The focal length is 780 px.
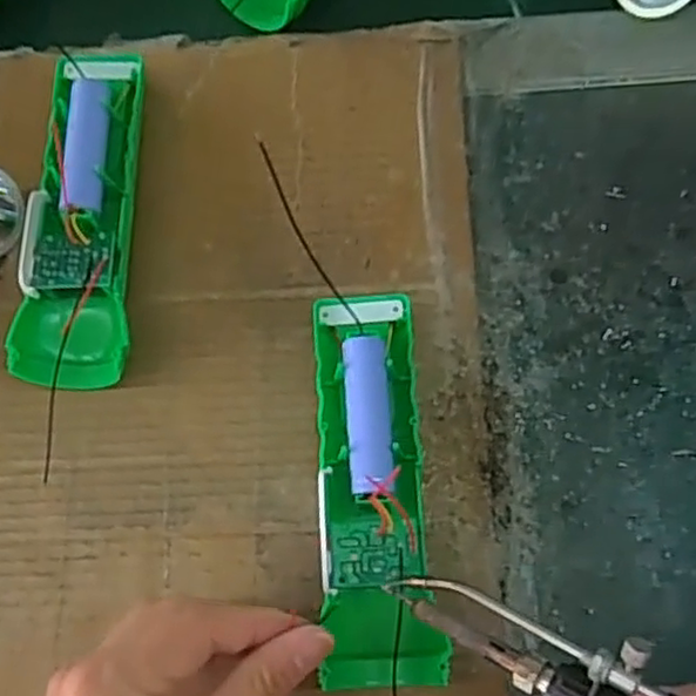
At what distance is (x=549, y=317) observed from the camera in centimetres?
35.0

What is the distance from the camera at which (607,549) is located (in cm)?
32.3

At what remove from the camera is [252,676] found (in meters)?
0.251

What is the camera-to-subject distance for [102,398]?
0.344 metres

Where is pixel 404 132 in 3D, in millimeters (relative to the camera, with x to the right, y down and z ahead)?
(26, -98, 366)

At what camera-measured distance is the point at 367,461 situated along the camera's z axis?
11.94 inches

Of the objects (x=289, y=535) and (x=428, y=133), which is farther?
(x=428, y=133)

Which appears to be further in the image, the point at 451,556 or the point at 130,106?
the point at 130,106

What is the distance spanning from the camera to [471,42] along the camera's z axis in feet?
1.238

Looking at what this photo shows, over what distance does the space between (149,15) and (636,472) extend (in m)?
0.398

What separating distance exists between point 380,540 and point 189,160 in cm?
19.8

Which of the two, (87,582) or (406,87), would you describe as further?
(406,87)

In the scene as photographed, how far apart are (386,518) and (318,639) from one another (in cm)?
5.6

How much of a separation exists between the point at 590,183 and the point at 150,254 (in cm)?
20.4

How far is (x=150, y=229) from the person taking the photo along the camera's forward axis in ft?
1.199

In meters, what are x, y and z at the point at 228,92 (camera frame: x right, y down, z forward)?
(-0.057, -0.119, 0.376)

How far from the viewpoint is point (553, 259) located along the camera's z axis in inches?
14.02

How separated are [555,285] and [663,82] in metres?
0.106

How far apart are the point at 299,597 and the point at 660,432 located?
6.68 inches

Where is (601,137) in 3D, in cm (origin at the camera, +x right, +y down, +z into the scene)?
(11.6, -9.5, 36.7)

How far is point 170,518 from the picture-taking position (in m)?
0.327
